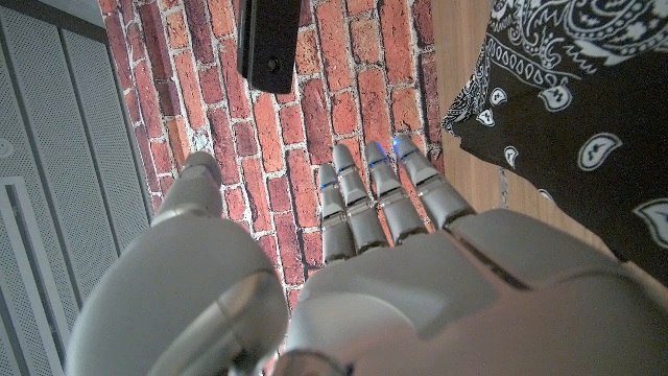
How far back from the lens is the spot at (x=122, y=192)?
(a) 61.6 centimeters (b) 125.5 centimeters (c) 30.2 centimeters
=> b
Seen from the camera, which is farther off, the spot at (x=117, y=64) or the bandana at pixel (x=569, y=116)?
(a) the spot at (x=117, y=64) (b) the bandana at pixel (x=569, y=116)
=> a
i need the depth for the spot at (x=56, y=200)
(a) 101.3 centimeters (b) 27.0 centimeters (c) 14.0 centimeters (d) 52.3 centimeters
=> a
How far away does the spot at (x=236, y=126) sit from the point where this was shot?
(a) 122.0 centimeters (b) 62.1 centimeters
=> b
